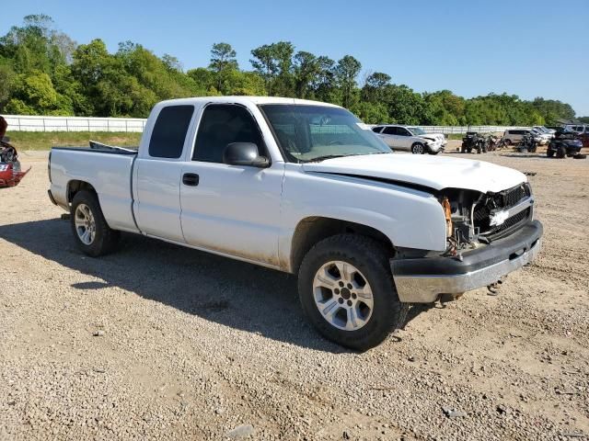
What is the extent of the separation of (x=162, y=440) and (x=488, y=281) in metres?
2.35

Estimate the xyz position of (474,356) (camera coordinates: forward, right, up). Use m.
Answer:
(3.78, 1.34, -1.01)

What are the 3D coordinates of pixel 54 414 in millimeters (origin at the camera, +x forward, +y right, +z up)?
(3010, -1417, -1150)

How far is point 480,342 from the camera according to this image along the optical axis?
401 centimetres

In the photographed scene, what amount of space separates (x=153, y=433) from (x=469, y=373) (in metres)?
2.12

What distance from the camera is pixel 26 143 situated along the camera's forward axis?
107 ft

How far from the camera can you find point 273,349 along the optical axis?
3.87 meters

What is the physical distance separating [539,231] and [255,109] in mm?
2656

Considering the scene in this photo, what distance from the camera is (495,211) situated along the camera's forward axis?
3.81 metres

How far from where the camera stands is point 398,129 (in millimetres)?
30703

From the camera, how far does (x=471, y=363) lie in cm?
367

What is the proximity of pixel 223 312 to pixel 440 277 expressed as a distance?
81.1 inches

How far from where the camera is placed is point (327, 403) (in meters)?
3.16

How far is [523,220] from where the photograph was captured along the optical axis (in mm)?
4383

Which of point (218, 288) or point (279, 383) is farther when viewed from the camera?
point (218, 288)

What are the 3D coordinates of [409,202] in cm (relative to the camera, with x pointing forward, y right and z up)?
(343, 78, 12)

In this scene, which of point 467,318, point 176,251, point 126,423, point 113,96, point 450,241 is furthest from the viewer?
point 113,96

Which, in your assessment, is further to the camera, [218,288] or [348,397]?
[218,288]

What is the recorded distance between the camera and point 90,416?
3.00 meters

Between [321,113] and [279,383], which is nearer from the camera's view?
[279,383]

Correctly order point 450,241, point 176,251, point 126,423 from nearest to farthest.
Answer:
point 126,423
point 450,241
point 176,251

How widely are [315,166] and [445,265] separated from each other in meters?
1.29

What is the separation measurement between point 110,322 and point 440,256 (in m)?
2.78
